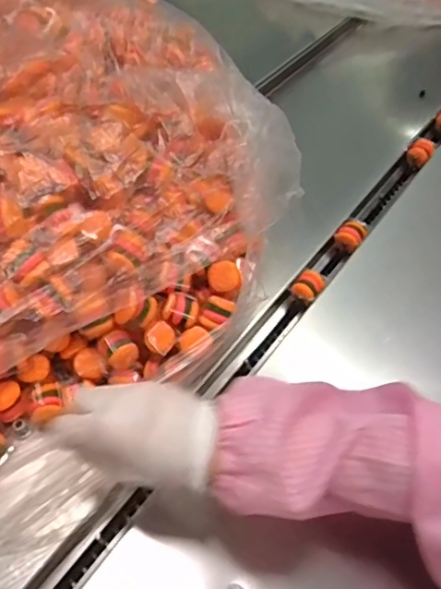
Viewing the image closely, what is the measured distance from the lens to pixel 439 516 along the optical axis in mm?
329

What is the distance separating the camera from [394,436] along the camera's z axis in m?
0.346

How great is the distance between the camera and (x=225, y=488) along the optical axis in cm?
33.1

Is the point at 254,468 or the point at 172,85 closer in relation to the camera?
the point at 254,468

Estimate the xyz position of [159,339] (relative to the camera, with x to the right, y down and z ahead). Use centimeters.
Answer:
(-5.6, 4.2, 49.0)

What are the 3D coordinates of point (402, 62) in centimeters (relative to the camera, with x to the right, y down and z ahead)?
(32.2, -40.7, 94.0)

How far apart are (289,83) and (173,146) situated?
63.2 centimetres

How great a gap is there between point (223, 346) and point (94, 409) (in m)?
0.158

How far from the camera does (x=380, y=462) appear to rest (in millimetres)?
334

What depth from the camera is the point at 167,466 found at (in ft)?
1.103

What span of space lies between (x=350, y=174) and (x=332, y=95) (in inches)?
6.09

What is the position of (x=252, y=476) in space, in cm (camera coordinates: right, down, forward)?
(2.0, 11.3, 32.3)

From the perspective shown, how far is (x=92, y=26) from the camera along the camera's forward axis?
0.572m

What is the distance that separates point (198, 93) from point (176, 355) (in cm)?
24.3

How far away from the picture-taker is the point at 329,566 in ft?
1.434

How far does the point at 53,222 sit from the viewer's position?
44.7 cm

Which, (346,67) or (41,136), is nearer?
(41,136)

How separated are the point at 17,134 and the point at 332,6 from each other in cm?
66.9

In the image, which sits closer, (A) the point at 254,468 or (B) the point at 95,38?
(A) the point at 254,468

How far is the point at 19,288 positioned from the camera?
42.9 centimetres

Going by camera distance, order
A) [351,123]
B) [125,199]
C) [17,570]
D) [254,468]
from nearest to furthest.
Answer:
[254,468] < [17,570] < [125,199] < [351,123]

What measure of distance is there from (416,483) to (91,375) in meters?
0.286

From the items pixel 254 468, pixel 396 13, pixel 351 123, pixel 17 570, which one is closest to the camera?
pixel 254 468
